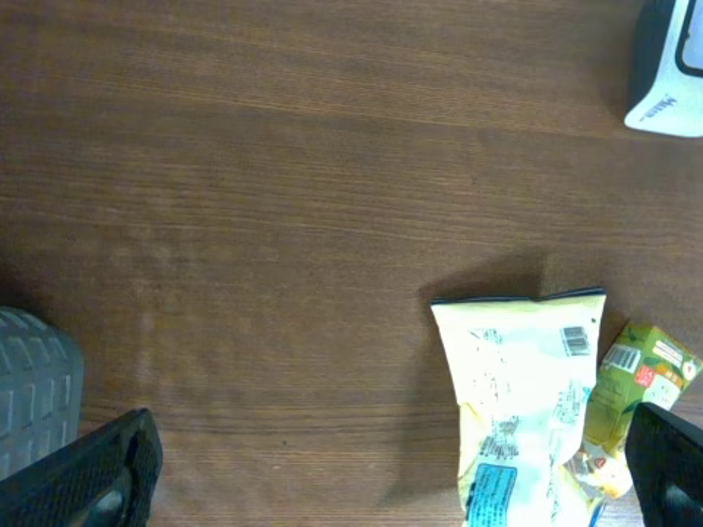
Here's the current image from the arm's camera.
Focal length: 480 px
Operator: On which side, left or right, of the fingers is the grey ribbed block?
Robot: left
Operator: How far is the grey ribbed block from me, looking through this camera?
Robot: 269 millimetres
